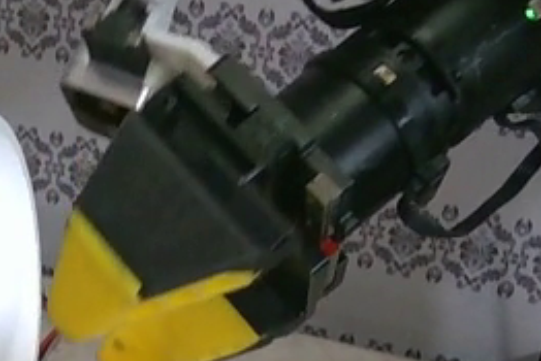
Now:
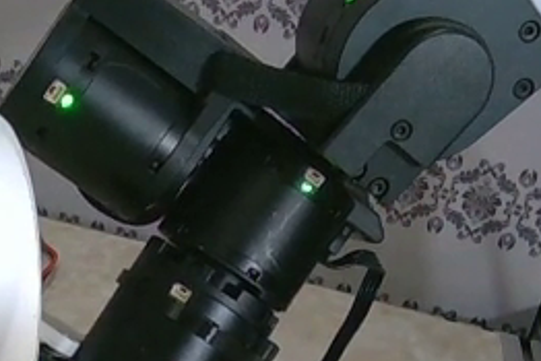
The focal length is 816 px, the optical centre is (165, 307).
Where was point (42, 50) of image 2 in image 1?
moved
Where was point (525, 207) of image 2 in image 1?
[522, 255]
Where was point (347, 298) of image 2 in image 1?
[351, 349]
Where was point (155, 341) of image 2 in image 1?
out of view
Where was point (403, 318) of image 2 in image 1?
out of view
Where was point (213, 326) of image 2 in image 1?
out of view
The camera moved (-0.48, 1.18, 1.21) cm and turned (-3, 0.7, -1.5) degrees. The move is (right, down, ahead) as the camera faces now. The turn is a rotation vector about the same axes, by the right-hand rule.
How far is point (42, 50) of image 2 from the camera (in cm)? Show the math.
Same point in image 1: it moved, so can't triangulate
Depth ≈ 24.8 cm
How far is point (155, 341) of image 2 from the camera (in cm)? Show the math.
Same point in image 1: out of view, so can't triangulate
Depth ≈ 27.6 cm
